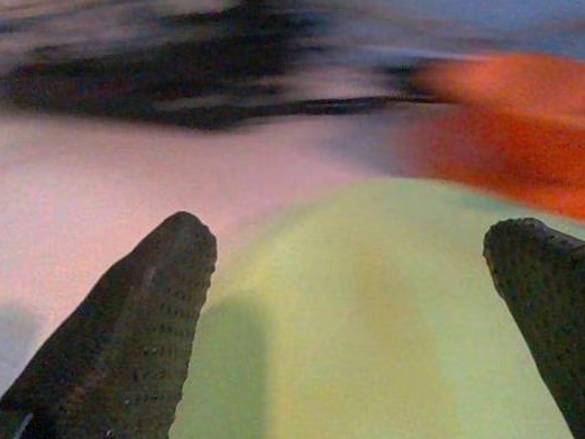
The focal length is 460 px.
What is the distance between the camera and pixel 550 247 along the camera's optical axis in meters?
0.080

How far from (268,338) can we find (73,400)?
0.347 ft

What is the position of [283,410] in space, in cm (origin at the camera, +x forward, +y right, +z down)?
(13.5, -0.3, 5.7)

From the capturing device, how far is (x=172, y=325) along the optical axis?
0.254ft

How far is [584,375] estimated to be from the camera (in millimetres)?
69

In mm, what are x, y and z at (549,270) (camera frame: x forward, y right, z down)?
(79, 47, 9)

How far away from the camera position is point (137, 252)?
0.267 ft

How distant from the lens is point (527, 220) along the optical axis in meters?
0.092

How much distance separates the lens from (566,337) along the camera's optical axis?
74mm

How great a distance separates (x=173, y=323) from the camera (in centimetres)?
7.8

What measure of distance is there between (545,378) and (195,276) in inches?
2.72

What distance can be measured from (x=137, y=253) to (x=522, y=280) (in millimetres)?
75

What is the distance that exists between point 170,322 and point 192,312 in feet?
0.040

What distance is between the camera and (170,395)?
75 millimetres
